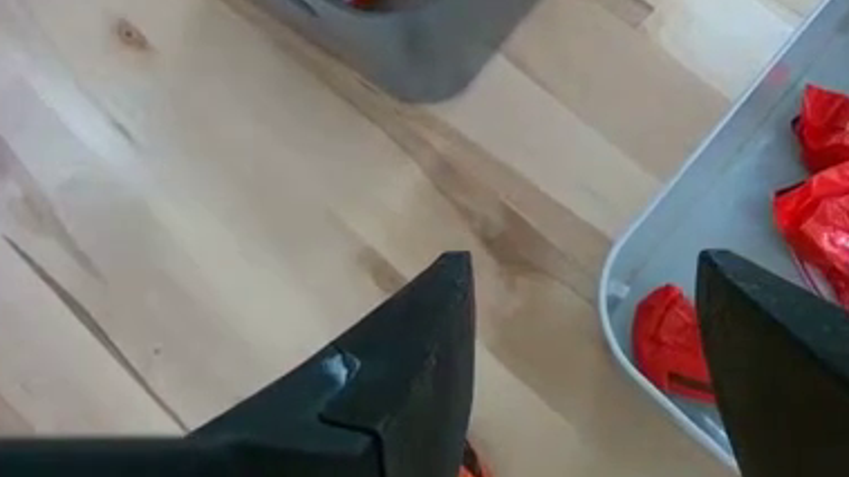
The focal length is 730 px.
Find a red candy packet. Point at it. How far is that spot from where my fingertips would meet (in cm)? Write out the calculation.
Where the fingertips would meet: pixel (606, 289), depth ≈ 10.9 cm
Red candy packet: pixel (670, 363), depth ≈ 23.2 cm
Ahead = object depth - fingertip depth = 23.2 - 10.9 = 12.3 cm
Right of the fingertips ≈ 3.2 cm
Down from the fingertips ≈ 4.5 cm
Straight-line distance = sqrt(ahead^2 + right^2 + down^2) = sqrt(12.3^2 + 3.2^2 + 4.5^2) = 13.5 cm
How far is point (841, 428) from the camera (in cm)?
6.9
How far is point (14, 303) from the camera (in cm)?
25.7
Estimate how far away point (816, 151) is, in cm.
25.6
